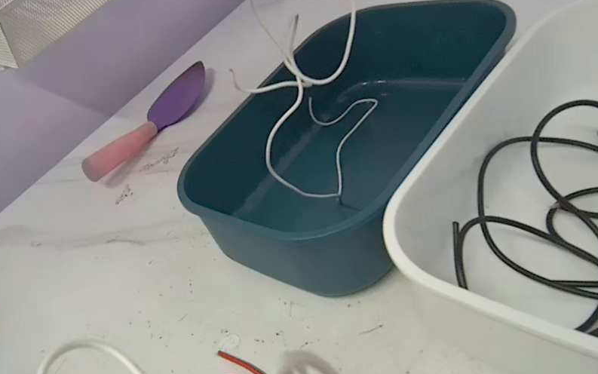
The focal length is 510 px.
The surface at x=560, y=208 appears at a camera distance of 33 centimetres.
The surface at x=466, y=349 appears at a camera distance of 27 centimetres.
The surface at x=561, y=254 appears at a camera distance of 31 centimetres.
The surface at x=325, y=197 appears at a camera distance of 40 centimetres.
The surface at x=541, y=83 appears at a camera distance of 38 centimetres.
The surface at x=322, y=136 appears at a camera distance of 46 centimetres.
